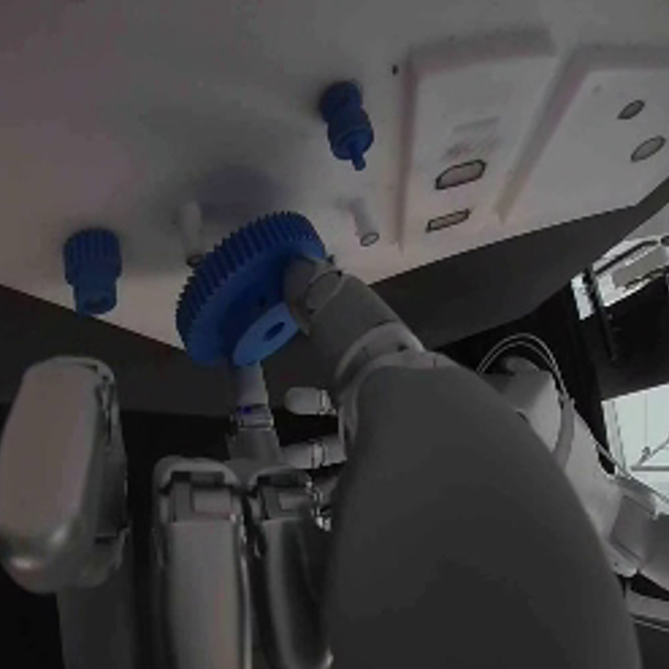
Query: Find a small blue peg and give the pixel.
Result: column 90, row 266
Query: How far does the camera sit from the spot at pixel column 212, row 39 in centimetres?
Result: 7.9
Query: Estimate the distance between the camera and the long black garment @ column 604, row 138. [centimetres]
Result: Long black garment not found
